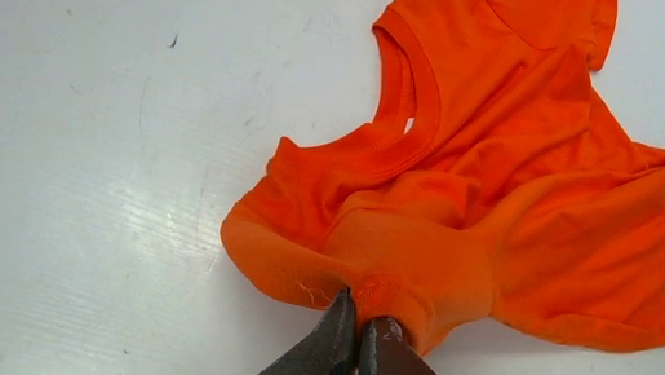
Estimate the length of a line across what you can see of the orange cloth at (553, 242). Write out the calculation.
Real size ≈ 35.1 cm
Edge pixels: (384, 75), (658, 345)
Size in pixels = √((658 − 384)² + (345 − 75)²) = 385 px
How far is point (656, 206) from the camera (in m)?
0.476
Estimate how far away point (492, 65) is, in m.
0.454
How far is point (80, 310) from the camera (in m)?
0.324
